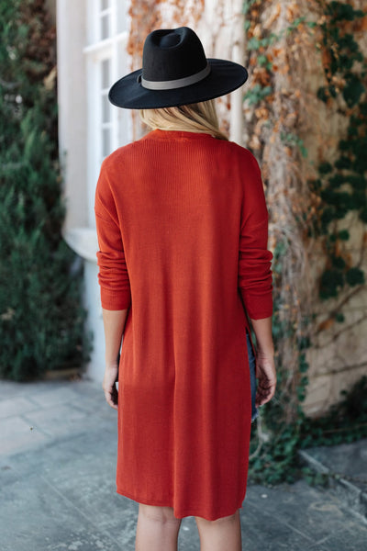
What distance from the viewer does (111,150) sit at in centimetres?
449

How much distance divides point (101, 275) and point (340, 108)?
2190 millimetres

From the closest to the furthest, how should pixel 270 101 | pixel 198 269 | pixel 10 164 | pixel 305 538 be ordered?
pixel 198 269
pixel 305 538
pixel 270 101
pixel 10 164

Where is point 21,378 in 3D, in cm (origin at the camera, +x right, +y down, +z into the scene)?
(-137, 87, 458)

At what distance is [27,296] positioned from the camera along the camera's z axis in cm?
455

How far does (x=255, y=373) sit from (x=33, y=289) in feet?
10.2

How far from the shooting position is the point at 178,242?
4.93ft

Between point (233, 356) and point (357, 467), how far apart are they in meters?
1.75

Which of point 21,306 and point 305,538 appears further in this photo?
point 21,306

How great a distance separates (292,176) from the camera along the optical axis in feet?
9.59

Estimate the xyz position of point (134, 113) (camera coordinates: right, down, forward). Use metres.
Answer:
(-0.33, -1.10, 3.66)

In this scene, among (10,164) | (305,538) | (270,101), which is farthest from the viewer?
(10,164)

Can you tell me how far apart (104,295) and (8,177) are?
10.3 ft

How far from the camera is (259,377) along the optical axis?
180cm

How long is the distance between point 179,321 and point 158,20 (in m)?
2.52

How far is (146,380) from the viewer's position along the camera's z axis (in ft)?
5.07

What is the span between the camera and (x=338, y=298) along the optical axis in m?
3.36

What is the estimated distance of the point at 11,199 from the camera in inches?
174

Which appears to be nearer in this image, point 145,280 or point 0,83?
point 145,280

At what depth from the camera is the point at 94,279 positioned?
461 cm

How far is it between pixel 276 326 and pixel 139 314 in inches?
63.4

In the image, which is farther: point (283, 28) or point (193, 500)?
point (283, 28)

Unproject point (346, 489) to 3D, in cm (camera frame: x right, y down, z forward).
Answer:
(82, 108, 273)
